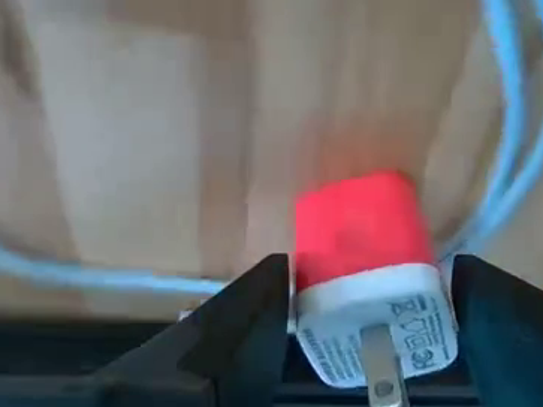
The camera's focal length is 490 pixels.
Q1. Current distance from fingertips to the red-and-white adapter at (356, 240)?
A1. 1.0 cm.

